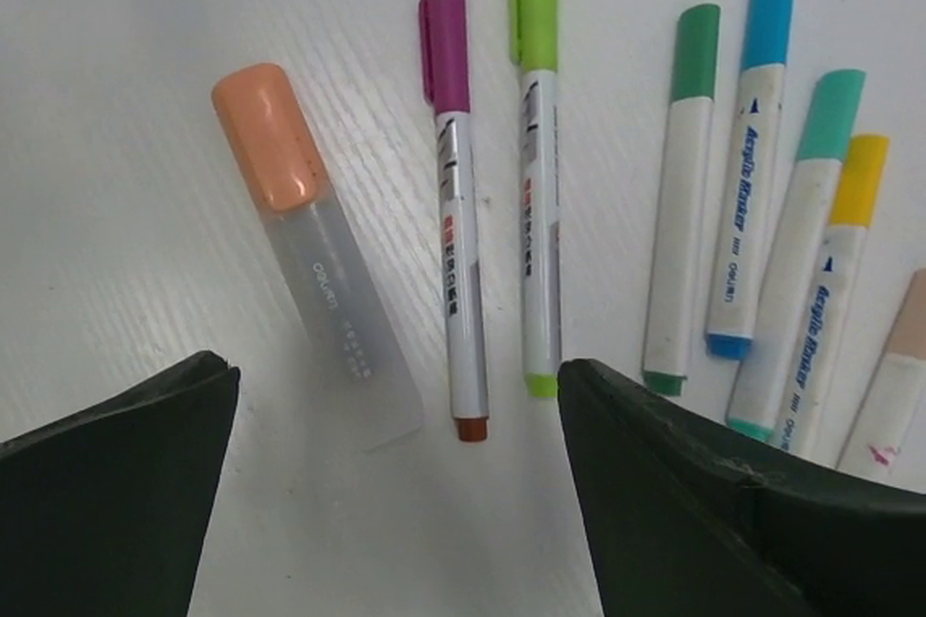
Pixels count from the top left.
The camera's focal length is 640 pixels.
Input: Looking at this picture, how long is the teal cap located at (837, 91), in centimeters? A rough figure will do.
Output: It's 3 centimetres long.
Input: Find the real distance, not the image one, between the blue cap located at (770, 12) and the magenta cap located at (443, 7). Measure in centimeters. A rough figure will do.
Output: Best guess: 10 centimetres.
